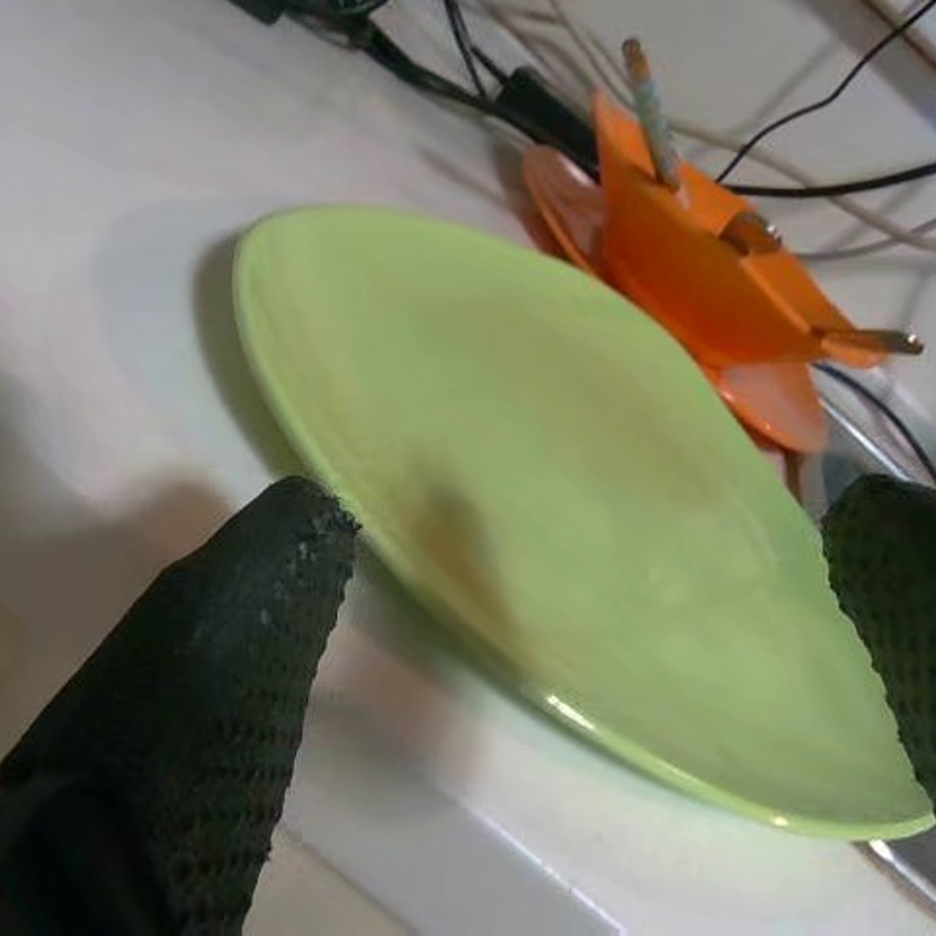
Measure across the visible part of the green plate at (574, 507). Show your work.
True span ≈ 21.1 cm
Opposite edges: (338, 208), (834, 836)
Span in the image = √((834 - 338)² + (836 - 208)²) = 800 px
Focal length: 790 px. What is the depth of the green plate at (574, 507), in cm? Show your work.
Depth = focal length × true span / span in the image = 790 × 21.1 / 800 = 20.8 cm
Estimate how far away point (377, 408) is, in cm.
19.0
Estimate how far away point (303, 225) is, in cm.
21.5
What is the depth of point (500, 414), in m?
0.234
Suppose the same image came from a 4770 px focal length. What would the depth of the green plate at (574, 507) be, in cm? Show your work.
Depth = focal length × true span / span in the image = 4770 × 21.1 / 800 = 125.8 cm
